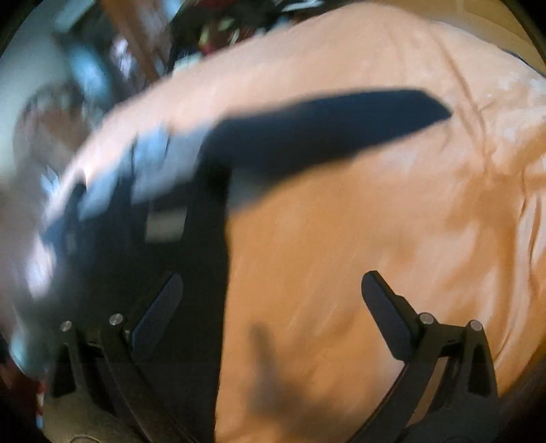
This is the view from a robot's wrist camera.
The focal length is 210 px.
The nearer to the camera, of the point at (218, 351) and the point at (372, 296), is the point at (372, 296).
The nearer to the camera, of the point at (350, 93) and the point at (203, 259), is the point at (203, 259).
The nearer to the camera, of the point at (238, 76) and the point at (283, 294), is the point at (283, 294).
The distance of the point at (203, 259) from the point at (350, 93) is about 29.5cm.
Relative to the camera, the point at (312, 310) sits at a depth of 15.4cm.
Straight-line distance, the point at (238, 76) to the point at (218, 351): 54.6cm.
